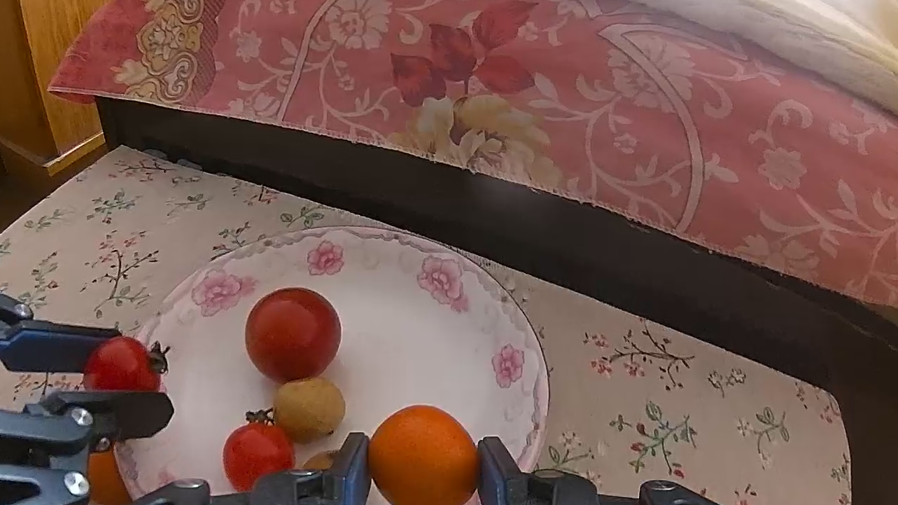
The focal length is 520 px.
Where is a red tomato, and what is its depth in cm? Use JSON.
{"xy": [294, 331], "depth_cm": 21.2}
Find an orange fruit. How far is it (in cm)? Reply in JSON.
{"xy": [422, 454], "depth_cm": 12.9}
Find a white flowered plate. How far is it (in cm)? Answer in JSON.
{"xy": [430, 328], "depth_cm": 25.2}
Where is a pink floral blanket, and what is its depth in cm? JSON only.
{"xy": [523, 75], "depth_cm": 24.1}
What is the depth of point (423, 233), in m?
0.318
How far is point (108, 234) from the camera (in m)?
0.313
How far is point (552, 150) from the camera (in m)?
0.252
